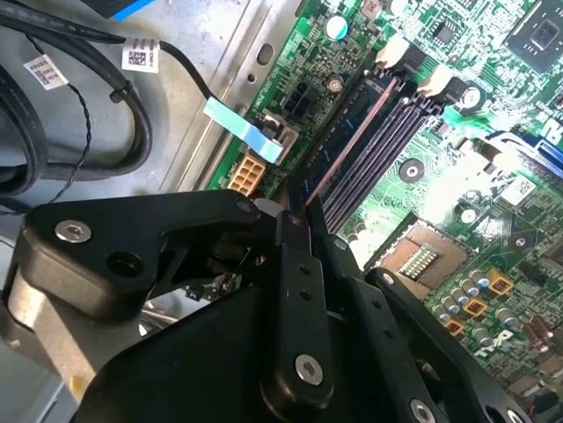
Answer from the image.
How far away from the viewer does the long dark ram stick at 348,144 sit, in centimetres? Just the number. 13.3
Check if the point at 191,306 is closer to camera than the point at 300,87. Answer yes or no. No.
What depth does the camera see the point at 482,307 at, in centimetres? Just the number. 19.4
